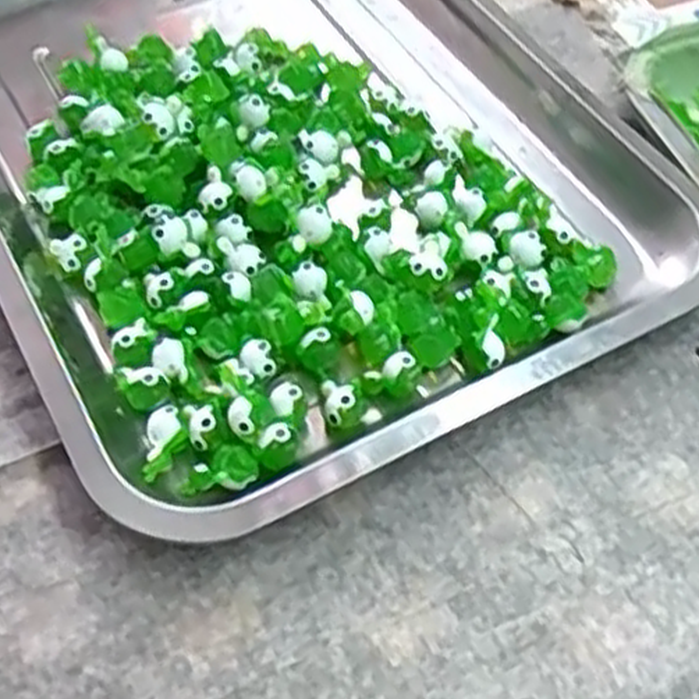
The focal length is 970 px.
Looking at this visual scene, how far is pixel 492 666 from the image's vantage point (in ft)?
0.978

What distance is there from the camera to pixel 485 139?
417 millimetres

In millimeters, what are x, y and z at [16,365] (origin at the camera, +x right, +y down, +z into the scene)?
(-125, 6, 367)

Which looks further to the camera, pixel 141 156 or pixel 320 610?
pixel 141 156

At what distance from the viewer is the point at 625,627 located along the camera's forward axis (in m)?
0.304

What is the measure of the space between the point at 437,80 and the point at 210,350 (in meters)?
0.185

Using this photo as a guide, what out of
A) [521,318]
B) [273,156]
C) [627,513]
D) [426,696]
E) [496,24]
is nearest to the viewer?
[426,696]

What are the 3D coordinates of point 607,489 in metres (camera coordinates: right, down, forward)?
(0.089, 0.048, 0.335)

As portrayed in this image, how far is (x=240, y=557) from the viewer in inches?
12.66

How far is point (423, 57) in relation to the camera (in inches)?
18.44

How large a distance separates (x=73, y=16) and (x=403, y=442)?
0.304m

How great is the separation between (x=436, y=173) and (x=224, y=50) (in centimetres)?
12.9

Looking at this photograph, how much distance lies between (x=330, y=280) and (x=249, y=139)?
8.6 cm

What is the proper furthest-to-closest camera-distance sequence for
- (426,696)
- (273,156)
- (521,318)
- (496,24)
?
(496,24)
(273,156)
(521,318)
(426,696)

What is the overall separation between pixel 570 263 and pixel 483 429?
79 mm

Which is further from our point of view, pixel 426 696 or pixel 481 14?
pixel 481 14

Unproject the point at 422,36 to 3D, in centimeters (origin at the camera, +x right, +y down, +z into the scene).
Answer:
(3.6, -15.5, 48.4)

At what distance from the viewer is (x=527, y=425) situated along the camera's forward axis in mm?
352

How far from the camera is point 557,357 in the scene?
340 millimetres

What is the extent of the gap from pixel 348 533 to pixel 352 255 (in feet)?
0.375

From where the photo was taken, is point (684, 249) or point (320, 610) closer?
point (320, 610)

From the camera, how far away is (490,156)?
16.38 inches

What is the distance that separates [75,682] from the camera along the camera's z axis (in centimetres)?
29.6
